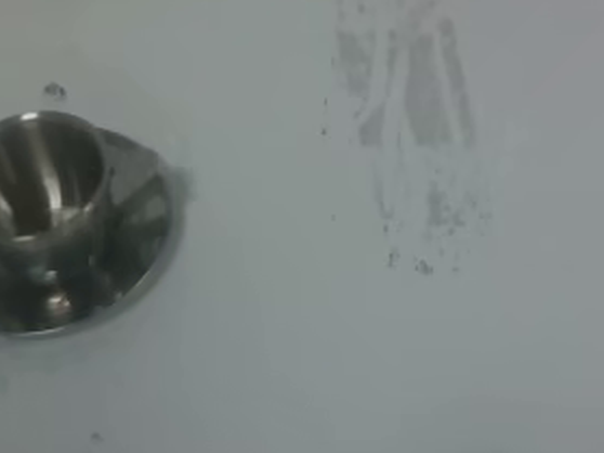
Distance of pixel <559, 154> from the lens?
47.1 cm
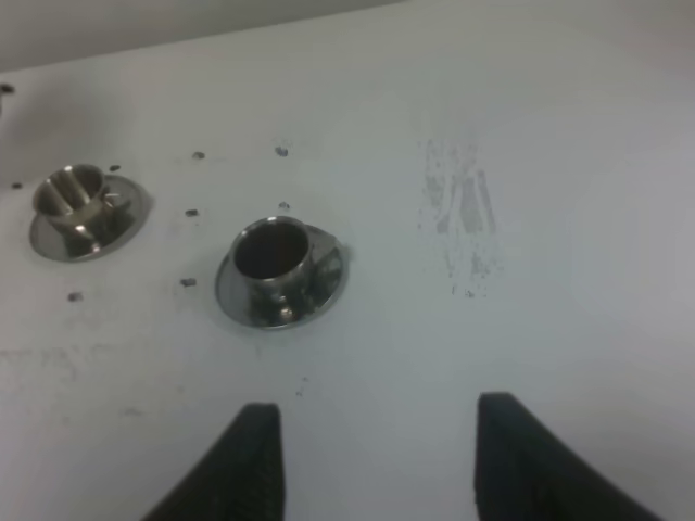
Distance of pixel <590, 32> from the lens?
60.1 cm
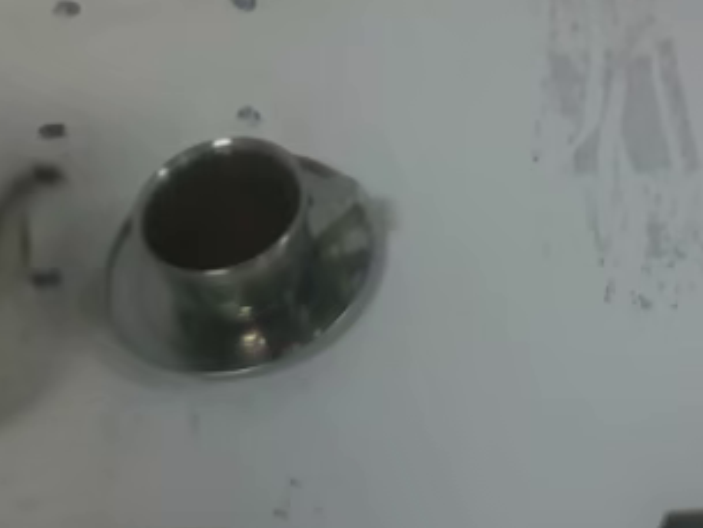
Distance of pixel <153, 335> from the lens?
45.6 cm
